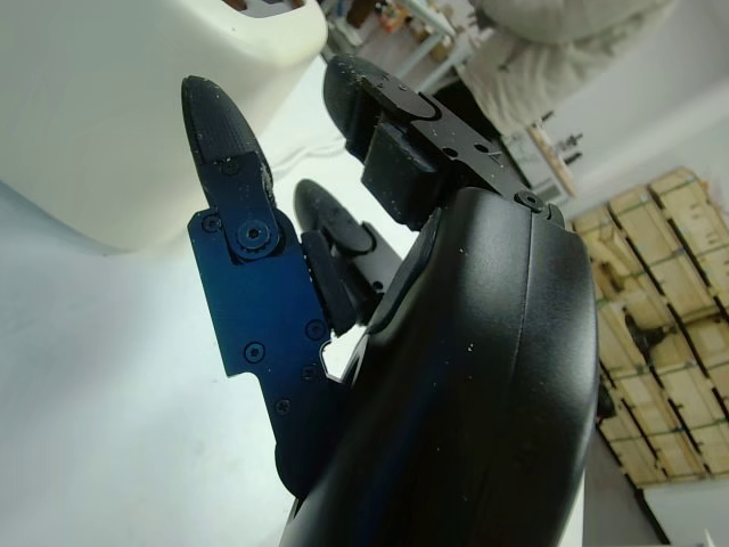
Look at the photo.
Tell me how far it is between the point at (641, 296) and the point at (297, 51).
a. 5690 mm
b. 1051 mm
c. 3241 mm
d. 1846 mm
c
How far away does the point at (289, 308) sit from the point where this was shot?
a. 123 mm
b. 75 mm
b
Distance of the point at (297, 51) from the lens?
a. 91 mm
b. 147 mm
b
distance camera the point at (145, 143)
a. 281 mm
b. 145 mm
b
